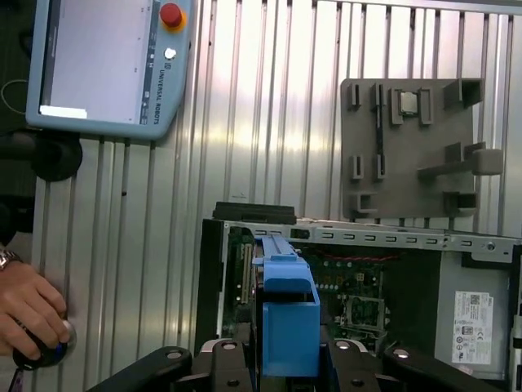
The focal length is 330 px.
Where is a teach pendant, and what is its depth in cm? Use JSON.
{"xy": [106, 64], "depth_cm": 47.7}
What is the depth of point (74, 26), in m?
0.48
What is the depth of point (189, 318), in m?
0.50
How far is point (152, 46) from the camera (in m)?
0.47
